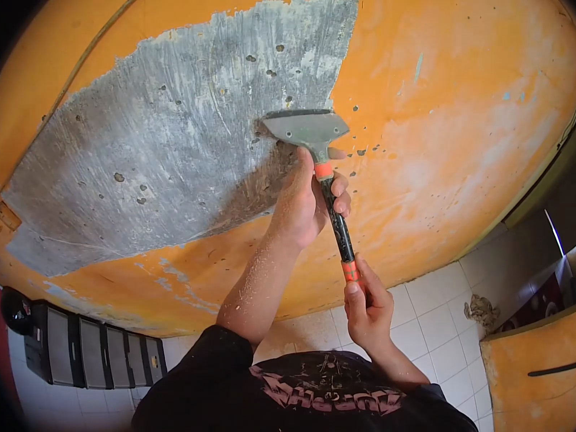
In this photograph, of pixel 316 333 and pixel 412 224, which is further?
pixel 316 333

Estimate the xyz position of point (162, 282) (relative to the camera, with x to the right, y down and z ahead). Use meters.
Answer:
(-0.382, 0.194, 0.570)

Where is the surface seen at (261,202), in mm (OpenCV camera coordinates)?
(-46, -24, 382)

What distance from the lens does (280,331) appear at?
54.46 inches

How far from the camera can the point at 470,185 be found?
0.519m

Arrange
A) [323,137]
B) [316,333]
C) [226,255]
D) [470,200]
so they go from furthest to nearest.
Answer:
1. [316,333]
2. [470,200]
3. [226,255]
4. [323,137]

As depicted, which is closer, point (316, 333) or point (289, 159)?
point (289, 159)

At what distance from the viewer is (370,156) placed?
34.2 cm

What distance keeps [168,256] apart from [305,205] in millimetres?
376

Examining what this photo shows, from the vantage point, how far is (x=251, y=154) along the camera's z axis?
293mm

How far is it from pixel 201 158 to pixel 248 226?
0.193 m

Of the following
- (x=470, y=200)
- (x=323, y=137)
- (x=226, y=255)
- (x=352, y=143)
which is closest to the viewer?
(x=323, y=137)

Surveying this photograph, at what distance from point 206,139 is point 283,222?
0.145m

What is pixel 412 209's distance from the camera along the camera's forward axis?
1.792ft

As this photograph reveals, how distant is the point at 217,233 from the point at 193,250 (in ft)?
0.304

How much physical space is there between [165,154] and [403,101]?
0.335 m

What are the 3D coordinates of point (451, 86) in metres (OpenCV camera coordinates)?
(0.243, -0.205, 0.226)

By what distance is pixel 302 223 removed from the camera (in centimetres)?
27.0

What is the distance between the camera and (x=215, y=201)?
0.355 m

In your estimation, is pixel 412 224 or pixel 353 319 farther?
pixel 412 224

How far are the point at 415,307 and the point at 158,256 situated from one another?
5.480ft

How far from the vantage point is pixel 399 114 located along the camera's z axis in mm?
276

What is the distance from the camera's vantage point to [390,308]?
10.69 inches
